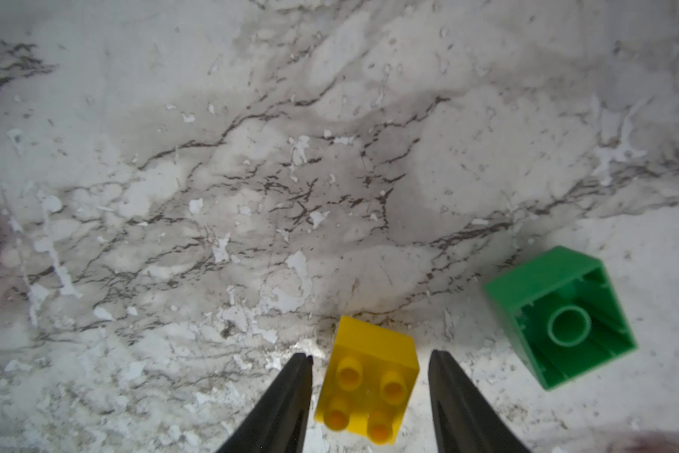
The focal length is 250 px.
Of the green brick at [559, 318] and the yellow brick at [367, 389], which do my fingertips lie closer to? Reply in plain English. The yellow brick, it's closer.
